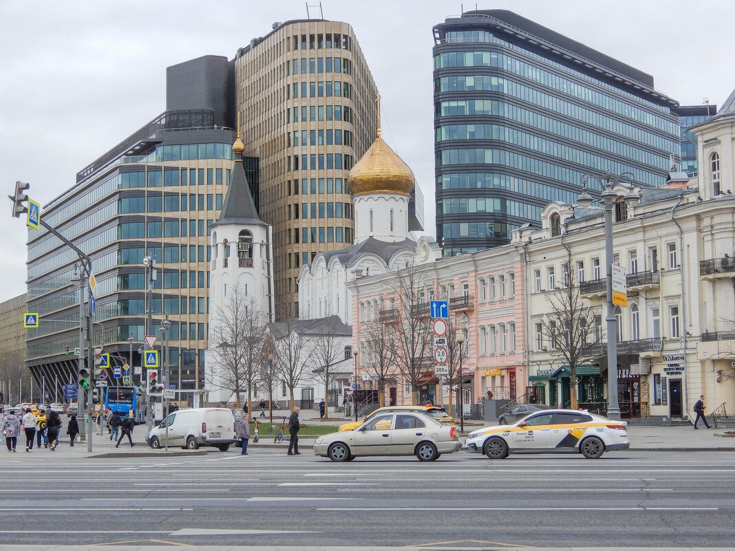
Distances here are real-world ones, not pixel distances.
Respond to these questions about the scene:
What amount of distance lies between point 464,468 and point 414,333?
41468mm

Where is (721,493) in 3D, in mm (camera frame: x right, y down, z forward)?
(5970, 3679, 17656)

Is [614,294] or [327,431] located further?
[327,431]

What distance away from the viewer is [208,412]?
40.3 metres

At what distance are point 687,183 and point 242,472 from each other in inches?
1681

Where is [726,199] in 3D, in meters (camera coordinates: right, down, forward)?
(17.18, -3.66, 50.12)

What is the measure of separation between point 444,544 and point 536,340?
173 ft

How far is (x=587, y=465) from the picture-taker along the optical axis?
81.2ft

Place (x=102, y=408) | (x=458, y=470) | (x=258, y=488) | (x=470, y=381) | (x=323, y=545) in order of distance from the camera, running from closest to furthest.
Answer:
(x=323, y=545) < (x=258, y=488) < (x=458, y=470) < (x=102, y=408) < (x=470, y=381)

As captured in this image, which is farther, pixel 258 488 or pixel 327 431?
pixel 327 431

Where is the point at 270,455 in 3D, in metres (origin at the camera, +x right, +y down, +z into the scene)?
(-3.25, 6.05, 35.16)

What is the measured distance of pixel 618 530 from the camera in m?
13.5

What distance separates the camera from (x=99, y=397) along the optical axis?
226 ft

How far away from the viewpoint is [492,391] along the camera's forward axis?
68.4 metres

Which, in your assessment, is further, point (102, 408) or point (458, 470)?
point (102, 408)

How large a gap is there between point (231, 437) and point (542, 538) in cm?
2853

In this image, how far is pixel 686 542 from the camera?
1252cm

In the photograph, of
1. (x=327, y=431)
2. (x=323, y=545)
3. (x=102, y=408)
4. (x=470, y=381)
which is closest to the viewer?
(x=323, y=545)

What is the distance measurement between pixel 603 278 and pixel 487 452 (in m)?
31.3

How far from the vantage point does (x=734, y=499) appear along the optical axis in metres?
16.8

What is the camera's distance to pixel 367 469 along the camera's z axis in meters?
25.6

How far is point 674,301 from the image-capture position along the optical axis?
53500 mm

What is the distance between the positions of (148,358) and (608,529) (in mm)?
36589
